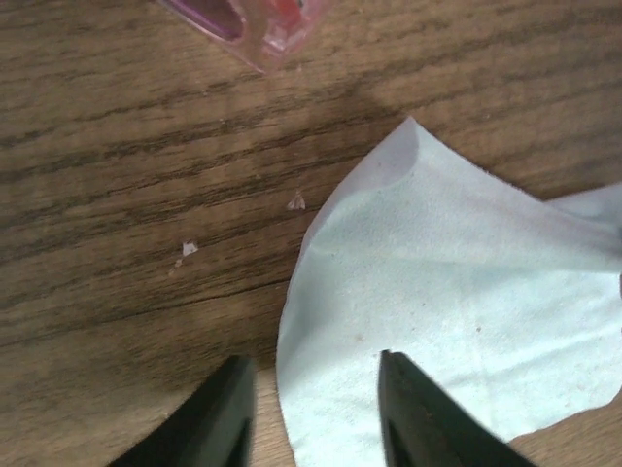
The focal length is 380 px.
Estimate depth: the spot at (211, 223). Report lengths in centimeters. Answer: ~10.9 centimeters
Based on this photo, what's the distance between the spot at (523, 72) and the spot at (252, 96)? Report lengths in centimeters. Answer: ~8.9 centimeters
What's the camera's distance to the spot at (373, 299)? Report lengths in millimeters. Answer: ~123 millimeters
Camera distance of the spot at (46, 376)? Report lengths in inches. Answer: ~4.1 inches
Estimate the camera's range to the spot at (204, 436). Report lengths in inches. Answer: ~2.5 inches
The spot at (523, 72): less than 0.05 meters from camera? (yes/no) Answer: no
